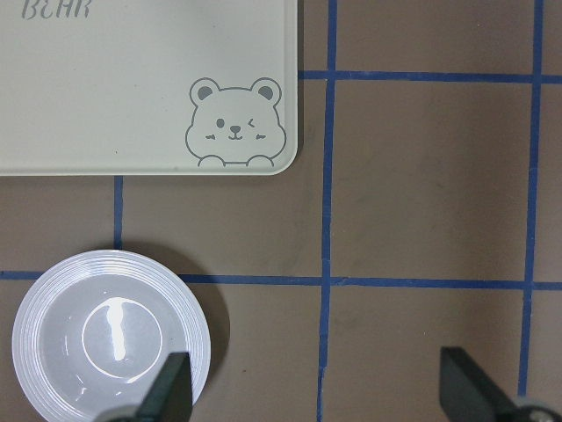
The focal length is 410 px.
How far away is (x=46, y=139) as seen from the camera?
1.546ft

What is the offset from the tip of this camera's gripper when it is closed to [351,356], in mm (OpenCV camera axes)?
(70, 115, 324)

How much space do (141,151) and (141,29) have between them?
0.454 ft

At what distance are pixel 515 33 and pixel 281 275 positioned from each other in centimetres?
38.5

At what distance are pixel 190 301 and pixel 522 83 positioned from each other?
17.64 inches

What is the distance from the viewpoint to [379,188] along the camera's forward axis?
47.3cm

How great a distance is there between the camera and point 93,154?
1.549ft

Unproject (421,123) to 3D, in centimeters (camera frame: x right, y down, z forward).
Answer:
(15.9, -10.0, 46.9)

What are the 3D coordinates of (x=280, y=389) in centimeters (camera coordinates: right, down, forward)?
(-0.3, 21.3, 48.8)

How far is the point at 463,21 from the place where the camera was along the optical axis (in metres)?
0.462

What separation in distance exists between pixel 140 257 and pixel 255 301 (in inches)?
5.51

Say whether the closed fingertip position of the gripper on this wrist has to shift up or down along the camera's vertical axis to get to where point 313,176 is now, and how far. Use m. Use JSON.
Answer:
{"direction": "up", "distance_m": 0.098}

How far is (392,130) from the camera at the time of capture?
0.470 m

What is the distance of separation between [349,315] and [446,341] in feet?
0.389

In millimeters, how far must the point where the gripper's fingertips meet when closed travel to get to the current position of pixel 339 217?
324

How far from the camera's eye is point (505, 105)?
46.7 centimetres

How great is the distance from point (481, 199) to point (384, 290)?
0.507 ft

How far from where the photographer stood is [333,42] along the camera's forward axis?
1.524 feet

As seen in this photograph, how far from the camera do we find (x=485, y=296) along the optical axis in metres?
0.479

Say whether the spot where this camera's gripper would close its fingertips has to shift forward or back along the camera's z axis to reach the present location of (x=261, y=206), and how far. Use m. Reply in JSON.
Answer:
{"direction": "forward", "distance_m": 0.315}

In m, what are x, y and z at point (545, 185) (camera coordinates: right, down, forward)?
(0.304, -0.029, 0.471)

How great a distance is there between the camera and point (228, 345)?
19.11 inches
